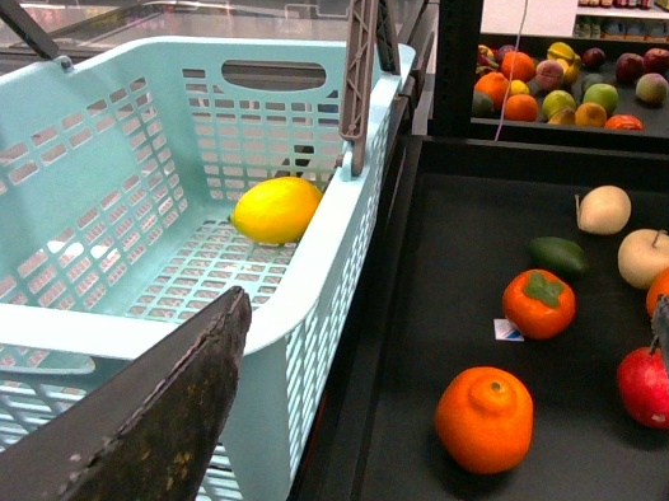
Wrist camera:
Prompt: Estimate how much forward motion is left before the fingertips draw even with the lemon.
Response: Still 33.6 centimeters.

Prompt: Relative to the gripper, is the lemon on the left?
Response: Yep.

